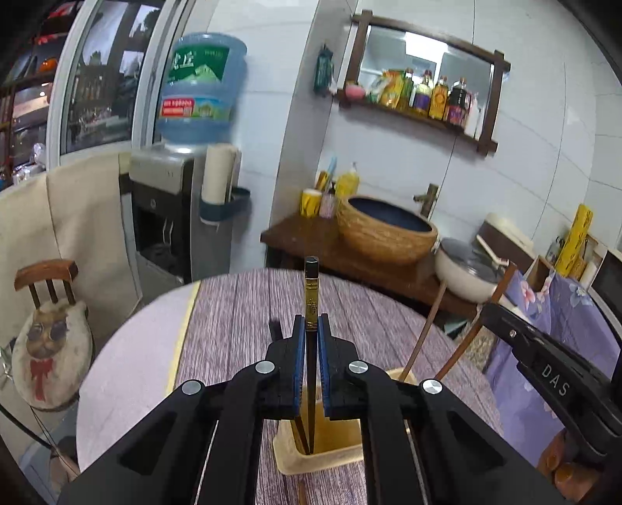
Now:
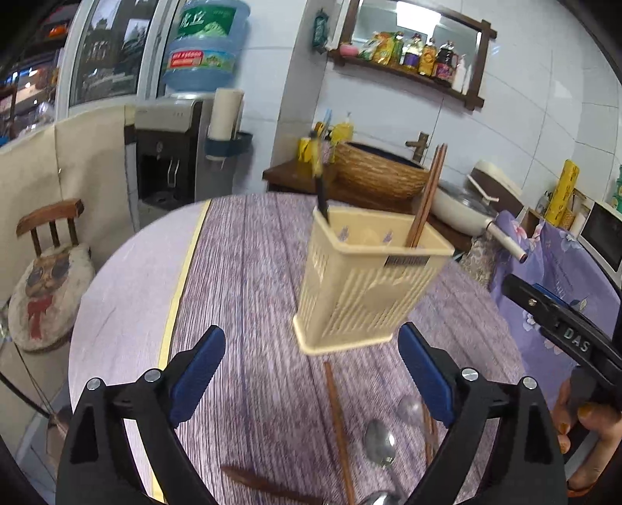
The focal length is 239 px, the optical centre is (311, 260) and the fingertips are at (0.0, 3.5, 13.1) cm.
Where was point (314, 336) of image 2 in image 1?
[291, 458]
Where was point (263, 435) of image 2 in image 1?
out of view
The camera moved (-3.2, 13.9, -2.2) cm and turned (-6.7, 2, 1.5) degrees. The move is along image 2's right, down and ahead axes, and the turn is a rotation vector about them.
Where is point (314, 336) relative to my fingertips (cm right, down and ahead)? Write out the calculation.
Match in image 1: (291, 458)
Lens distortion: too large to triangulate
Depth by eye: about 24.9 cm
Right of the camera: about 0.3 cm
Down from the camera: about 8.3 cm
From the fingertips = (right, down, depth) - fingertips = (0.3, 8.3, 24.9) - (0.0, 3.5, 13.1) = (0.3, 4.8, 11.8) cm
If I closed now, would that point be between the fingertips? no
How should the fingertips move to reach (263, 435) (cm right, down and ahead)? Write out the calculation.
Match in image 1: out of view, so can't triangulate
Depth by eye: about 17.8 cm
Right of the camera: about -4.5 cm
Down from the camera: about 16.6 cm
From the fingertips = (right, down, depth) - fingertips = (-4.5, 16.6, 17.8) - (0.0, 3.5, 13.1) = (-4.5, 13.1, 4.7) cm
If I closed now, would that point be between the fingertips? no
